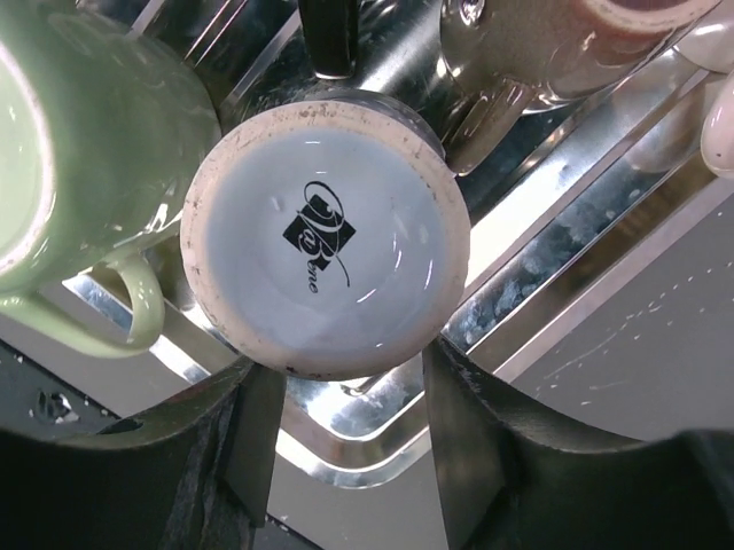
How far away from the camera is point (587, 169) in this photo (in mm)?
187

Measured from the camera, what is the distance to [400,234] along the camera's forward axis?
10.3cm

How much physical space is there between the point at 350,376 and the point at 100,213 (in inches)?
3.13

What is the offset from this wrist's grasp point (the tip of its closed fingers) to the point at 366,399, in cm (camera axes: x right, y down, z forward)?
(0.3, 3.9, 7.2)

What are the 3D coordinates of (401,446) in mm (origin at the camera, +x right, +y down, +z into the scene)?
(17, 83, 221)

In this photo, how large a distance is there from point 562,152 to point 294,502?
0.218 m

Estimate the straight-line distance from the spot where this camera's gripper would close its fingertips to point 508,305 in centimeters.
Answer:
8.8

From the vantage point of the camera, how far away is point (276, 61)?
178 mm

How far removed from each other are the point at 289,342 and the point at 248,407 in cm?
2.1

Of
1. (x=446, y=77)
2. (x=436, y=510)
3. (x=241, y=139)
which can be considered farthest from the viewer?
(x=436, y=510)

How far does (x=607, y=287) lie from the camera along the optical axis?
0.196m

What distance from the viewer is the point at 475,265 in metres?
0.200

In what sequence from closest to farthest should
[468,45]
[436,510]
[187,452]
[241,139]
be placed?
[187,452] → [241,139] → [468,45] → [436,510]

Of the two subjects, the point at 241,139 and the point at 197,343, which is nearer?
the point at 241,139

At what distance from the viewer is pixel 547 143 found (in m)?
0.185

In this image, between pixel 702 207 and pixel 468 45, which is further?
pixel 702 207

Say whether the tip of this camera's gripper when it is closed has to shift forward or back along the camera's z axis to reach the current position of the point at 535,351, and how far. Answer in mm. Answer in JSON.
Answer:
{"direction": "forward", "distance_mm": 58}

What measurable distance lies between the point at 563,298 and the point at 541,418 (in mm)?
135

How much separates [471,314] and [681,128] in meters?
0.115

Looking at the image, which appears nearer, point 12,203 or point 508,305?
point 12,203

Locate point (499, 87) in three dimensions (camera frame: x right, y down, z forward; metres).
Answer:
(0.042, -0.060, 0.140)

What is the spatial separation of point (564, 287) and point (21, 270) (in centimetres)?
19.7

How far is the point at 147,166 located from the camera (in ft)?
0.428

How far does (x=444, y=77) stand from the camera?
179 mm

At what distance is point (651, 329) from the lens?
0.682 feet

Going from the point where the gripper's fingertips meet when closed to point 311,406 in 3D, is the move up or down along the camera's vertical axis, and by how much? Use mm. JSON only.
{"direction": "down", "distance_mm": 43}

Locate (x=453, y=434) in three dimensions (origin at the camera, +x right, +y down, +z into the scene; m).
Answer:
(0.019, 0.035, 0.100)
